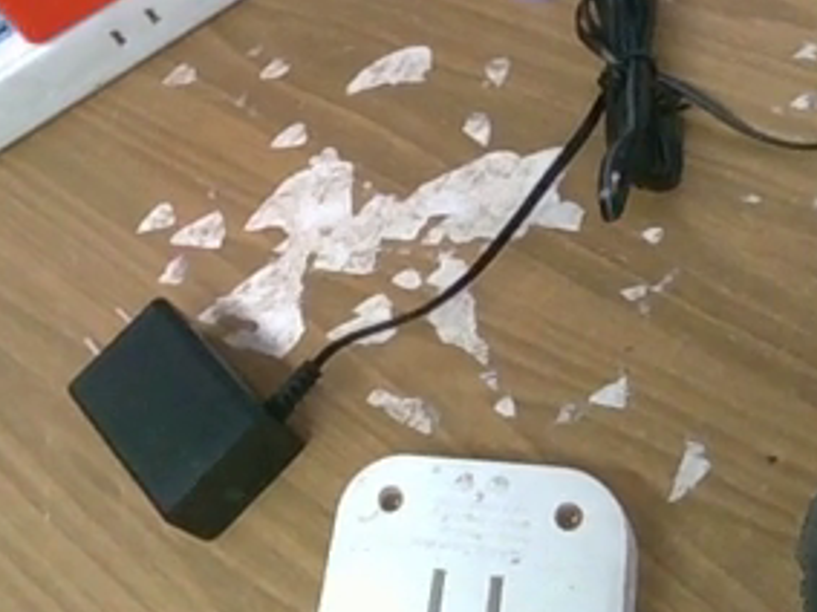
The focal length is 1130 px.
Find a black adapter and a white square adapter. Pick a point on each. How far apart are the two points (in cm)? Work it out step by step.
Black adapter: at (191, 428), depth ≈ 26.7 cm
White square adapter: at (480, 584), depth ≈ 23.5 cm
Difference in the image plane ≈ 6.9 cm
Depth difference = 26.7 - 23.5 = 3.2 cm
Straight-line distance = √(difference in the image plane² + depth difference²) = √(6.9² + 3.2²) = 7.6 cm
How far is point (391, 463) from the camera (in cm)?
25.5
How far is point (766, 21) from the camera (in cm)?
29.5
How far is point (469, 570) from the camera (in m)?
0.238
